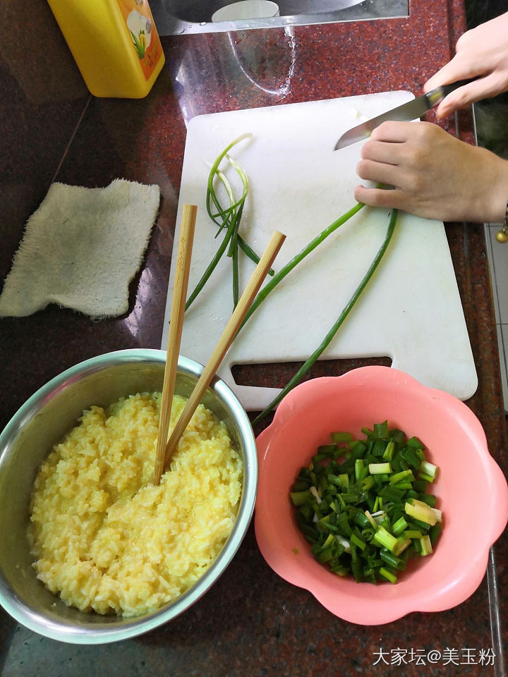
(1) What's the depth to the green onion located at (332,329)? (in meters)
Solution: 0.515 m.
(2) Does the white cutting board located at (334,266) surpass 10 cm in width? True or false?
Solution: True.
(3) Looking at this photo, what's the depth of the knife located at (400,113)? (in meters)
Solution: 0.603 m.
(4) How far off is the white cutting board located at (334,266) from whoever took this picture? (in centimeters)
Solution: 55.7 cm.
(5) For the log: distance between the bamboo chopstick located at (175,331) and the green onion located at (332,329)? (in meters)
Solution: 0.144 m.
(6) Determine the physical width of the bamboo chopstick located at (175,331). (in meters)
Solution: 0.006 m.
